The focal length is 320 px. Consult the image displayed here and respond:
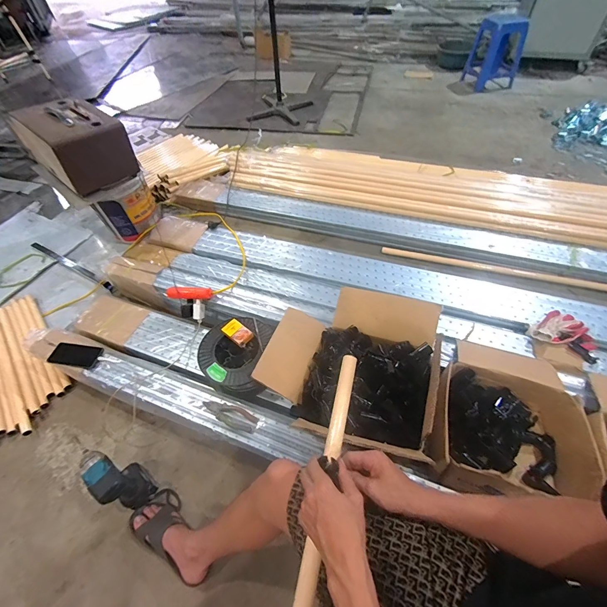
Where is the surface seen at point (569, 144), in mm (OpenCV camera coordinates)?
(1617, -966, 1917)

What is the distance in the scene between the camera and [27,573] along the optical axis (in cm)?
81.9

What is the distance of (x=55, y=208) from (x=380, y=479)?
88.95 inches

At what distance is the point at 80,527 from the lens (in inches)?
34.19

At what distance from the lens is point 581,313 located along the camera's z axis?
1090mm

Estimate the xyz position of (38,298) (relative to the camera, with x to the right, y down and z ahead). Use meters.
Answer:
(-1.192, -0.023, 1.420)

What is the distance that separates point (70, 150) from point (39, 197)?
1.137 meters

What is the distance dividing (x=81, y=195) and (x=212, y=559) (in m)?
1.383

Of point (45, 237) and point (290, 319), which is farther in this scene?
point (45, 237)

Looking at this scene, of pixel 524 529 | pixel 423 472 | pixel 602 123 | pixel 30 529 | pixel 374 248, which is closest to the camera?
pixel 524 529

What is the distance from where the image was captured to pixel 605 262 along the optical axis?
1240mm

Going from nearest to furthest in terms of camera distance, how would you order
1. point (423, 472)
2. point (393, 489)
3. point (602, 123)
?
point (393, 489), point (423, 472), point (602, 123)

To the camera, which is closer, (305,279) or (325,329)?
(325,329)

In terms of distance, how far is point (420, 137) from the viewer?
6.703 ft

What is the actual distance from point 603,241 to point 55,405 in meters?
2.172

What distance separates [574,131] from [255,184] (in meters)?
1.998

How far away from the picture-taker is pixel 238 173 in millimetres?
1727

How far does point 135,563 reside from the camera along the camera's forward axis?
81.6cm

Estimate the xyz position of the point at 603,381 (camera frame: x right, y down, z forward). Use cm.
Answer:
(79.9, 20.6, 84.0)

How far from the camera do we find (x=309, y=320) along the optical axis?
966 millimetres

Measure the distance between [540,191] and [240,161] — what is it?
4.972ft

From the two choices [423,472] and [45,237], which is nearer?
[423,472]

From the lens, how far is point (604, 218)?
4.314 feet
